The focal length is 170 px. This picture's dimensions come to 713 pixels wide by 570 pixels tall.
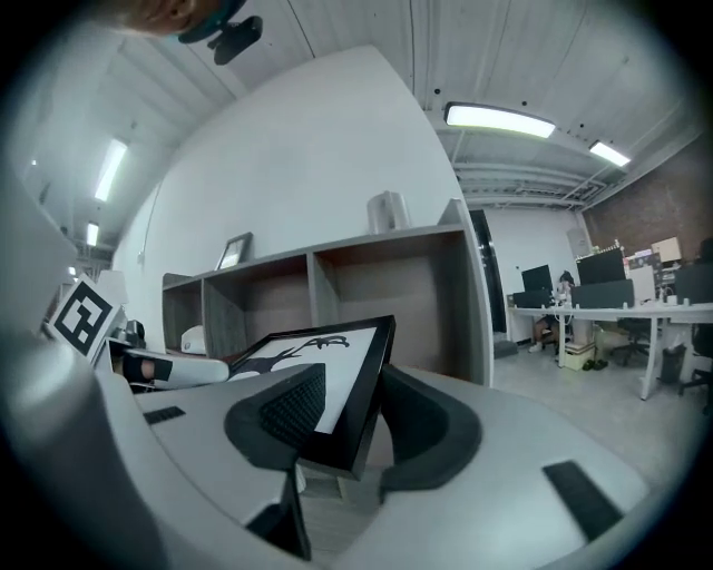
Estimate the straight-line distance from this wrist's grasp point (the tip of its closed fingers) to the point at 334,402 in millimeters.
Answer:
32

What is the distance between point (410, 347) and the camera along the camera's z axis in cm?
35.0

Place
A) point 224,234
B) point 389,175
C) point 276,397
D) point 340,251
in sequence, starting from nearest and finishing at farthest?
point 276,397 → point 340,251 → point 389,175 → point 224,234

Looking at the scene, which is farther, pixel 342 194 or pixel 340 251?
pixel 342 194

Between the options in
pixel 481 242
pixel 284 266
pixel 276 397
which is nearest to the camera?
pixel 276 397

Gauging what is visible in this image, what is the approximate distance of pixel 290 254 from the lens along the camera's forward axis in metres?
0.285

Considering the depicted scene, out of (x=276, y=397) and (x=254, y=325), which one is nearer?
(x=276, y=397)

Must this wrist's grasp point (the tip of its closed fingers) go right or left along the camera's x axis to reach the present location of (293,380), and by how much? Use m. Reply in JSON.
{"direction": "left", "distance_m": 0.027}

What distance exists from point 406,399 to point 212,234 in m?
0.787

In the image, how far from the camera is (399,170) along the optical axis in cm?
40.3

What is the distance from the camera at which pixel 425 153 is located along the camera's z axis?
1.296 ft

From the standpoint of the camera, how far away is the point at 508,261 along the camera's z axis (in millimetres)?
2844

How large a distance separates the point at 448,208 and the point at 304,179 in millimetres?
420

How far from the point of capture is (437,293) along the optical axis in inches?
13.84

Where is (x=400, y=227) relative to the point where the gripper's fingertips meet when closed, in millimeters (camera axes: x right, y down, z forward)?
(84, -146, 171)

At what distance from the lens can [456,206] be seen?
0.241 meters

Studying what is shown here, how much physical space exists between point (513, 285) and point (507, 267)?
0.395m

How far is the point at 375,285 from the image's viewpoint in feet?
1.254

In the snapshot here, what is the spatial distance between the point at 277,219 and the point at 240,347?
391 millimetres

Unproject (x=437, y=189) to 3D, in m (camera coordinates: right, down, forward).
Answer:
(0.209, -0.236, 0.377)

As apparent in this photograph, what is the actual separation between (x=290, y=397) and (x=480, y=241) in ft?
14.005

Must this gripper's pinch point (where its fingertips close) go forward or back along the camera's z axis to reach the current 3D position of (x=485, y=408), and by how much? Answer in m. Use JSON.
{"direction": "back", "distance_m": 0.061}

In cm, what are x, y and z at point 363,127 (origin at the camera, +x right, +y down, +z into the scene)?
(2.6, -51.9, 44.7)

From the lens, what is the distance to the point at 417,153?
1.311 ft

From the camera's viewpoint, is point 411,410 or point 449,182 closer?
point 411,410

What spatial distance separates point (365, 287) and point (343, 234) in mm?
145

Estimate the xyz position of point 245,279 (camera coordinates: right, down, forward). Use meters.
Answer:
(-0.299, -0.004, 0.407)
